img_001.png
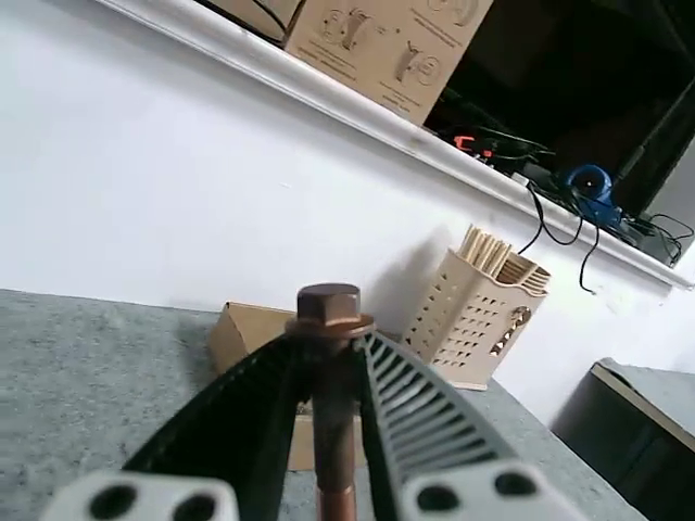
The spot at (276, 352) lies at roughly 116 mm from the camera.
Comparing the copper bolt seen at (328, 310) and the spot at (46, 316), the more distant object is the spot at (46, 316).
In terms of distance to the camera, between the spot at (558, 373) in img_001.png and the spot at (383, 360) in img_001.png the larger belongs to the spot at (558, 373) in img_001.png.
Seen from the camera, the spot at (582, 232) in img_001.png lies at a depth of 756 mm.
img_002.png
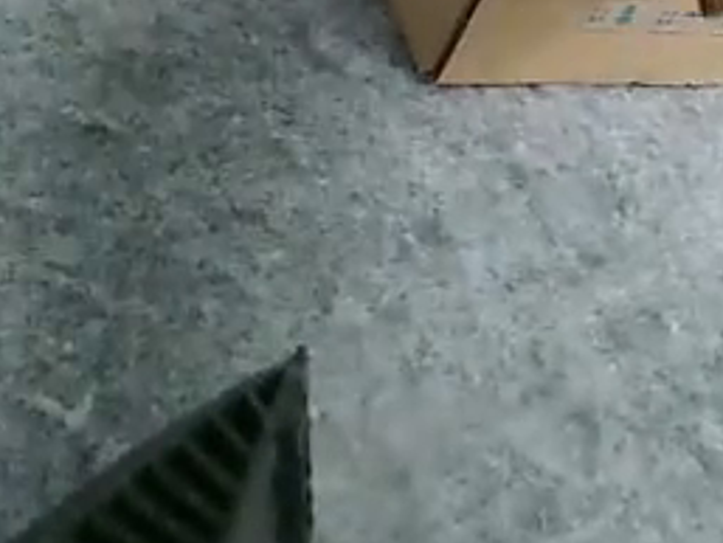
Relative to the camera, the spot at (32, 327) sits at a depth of 237 mm.
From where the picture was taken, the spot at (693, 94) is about 354 mm away.
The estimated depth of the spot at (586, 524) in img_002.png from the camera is 251 mm.
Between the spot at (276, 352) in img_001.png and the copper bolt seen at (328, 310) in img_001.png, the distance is 17 mm.
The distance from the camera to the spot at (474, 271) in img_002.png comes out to 282 mm.
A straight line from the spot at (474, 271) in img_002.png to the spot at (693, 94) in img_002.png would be 111 mm long.
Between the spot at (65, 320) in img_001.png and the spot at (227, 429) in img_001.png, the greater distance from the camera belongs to the spot at (65, 320) in img_001.png.
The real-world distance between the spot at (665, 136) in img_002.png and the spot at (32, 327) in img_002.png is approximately 180 mm.
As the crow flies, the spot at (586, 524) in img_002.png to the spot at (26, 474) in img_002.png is 107 mm.
